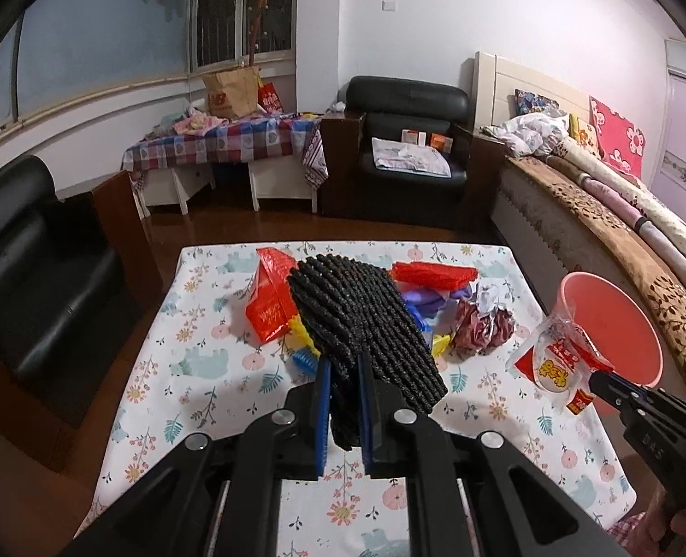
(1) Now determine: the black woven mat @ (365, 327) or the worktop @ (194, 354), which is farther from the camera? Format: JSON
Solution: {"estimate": "worktop"}
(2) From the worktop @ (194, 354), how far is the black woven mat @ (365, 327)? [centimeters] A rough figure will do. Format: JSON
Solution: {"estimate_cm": 22}
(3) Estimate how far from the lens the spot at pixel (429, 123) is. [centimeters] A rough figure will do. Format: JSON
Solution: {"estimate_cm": 149}
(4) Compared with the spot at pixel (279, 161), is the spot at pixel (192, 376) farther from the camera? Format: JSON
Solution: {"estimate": false}
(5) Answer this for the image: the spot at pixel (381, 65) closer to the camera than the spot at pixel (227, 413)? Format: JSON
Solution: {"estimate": false}
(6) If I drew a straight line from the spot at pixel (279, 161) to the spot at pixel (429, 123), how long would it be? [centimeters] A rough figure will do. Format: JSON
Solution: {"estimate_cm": 93}
